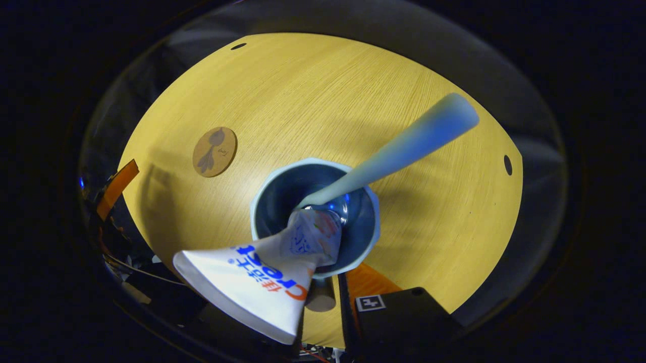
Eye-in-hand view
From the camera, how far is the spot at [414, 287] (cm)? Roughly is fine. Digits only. 17
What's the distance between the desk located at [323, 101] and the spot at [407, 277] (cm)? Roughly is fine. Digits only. 32
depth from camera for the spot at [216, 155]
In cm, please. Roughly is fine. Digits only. 20
